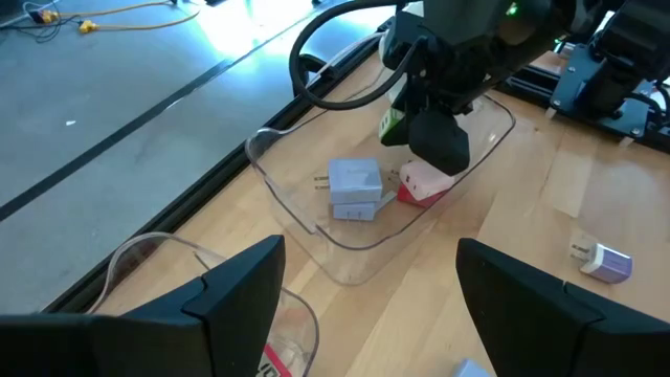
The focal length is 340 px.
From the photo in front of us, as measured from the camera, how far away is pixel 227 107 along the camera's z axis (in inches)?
71.78

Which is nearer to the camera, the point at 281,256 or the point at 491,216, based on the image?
the point at 281,256

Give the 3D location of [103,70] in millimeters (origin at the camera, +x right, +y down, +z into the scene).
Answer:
(-1400, -724, 1998)

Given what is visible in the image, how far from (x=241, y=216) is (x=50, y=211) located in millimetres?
1495

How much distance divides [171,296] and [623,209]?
526 mm

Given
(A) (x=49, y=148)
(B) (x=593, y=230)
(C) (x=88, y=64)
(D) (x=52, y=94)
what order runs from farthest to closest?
(C) (x=88, y=64) → (D) (x=52, y=94) → (A) (x=49, y=148) → (B) (x=593, y=230)

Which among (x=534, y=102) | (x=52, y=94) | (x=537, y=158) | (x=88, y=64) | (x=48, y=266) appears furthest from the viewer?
(x=88, y=64)

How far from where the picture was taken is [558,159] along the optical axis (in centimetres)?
46.7

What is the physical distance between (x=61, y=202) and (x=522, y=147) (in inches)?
68.67

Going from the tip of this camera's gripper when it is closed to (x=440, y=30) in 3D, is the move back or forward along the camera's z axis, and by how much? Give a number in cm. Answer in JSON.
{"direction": "forward", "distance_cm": 13.5}

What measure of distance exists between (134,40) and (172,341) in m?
2.723

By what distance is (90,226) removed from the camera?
4.492 feet

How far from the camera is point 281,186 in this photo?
427 millimetres

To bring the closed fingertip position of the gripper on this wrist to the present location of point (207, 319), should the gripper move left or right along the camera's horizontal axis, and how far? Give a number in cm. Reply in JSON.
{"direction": "left", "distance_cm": 3.3}

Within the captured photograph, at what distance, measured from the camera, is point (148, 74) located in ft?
6.522

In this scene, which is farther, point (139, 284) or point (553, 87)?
point (553, 87)

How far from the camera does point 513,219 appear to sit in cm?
40.7

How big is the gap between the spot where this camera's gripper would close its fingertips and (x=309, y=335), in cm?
24.4

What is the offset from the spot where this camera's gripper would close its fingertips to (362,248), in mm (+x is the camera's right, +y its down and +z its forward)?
(17, 44, 268)

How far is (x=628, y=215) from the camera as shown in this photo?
414 mm

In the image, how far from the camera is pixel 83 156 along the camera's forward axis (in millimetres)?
1597

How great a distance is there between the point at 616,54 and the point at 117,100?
213.7 centimetres

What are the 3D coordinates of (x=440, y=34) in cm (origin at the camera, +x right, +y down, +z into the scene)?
(7.4, -11.5, 24.6)

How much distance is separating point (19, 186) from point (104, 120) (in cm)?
47.6

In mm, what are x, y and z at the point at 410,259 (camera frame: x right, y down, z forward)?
(80, 73, 372)

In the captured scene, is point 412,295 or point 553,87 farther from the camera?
point 553,87

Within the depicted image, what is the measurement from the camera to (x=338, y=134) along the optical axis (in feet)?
1.593
